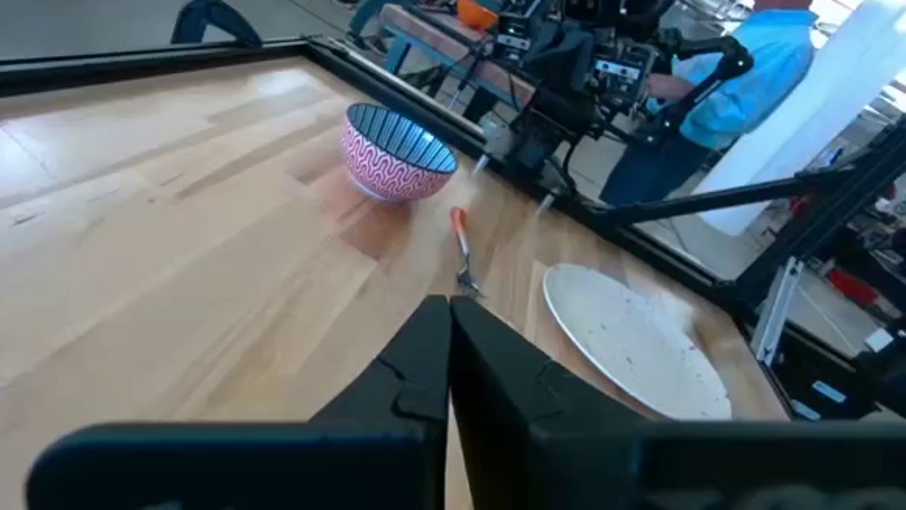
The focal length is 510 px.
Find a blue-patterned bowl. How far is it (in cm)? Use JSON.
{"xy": [401, 164], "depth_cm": 44.2}
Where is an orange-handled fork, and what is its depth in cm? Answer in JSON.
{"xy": [467, 284], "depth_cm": 43.8}
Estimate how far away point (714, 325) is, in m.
0.659
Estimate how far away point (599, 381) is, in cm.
41.3
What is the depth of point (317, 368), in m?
0.285
